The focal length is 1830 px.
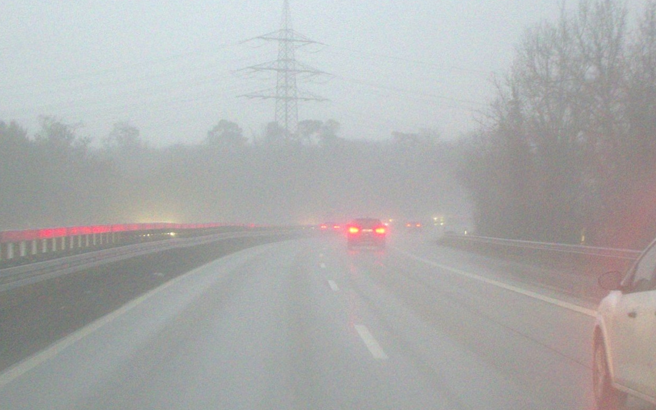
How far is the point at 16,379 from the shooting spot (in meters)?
16.2

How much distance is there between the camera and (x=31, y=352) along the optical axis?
19.0m

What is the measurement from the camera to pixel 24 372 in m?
17.1

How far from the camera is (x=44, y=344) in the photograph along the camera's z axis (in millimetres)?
19922

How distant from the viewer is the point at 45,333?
21.9 meters

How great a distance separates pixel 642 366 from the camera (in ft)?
40.8

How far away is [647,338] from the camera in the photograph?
1299 cm
